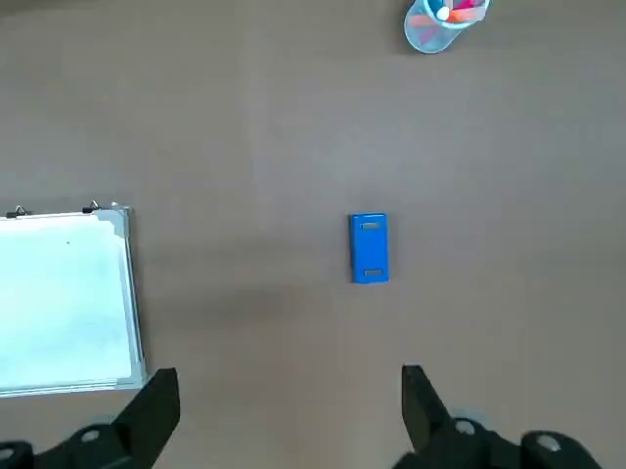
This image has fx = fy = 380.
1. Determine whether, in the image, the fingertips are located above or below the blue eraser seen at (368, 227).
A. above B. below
B.
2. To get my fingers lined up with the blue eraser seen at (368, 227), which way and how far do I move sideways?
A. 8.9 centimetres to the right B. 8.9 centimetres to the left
A.
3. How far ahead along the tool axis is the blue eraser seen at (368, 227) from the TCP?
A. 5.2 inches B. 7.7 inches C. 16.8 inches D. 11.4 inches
C.
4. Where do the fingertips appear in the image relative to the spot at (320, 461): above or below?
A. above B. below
A.
